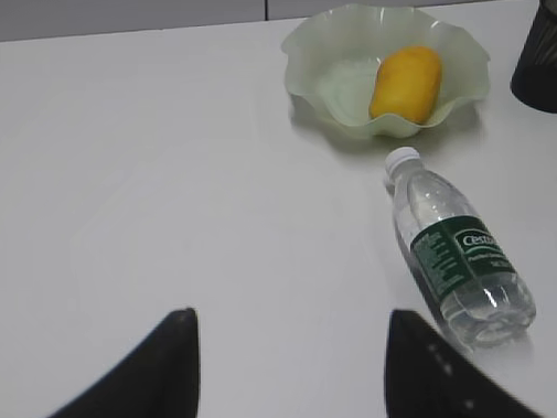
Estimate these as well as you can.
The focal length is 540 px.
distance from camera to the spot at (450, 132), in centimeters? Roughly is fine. Roughly 55 centimeters.
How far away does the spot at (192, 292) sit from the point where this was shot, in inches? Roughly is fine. Roughly 16 inches.
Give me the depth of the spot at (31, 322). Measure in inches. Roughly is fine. Roughly 16 inches.
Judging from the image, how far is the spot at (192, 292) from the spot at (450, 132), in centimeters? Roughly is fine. Roughly 31 centimeters.
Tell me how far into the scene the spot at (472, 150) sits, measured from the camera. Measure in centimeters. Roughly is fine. Roughly 53 centimeters.
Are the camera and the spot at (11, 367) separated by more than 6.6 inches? Yes.
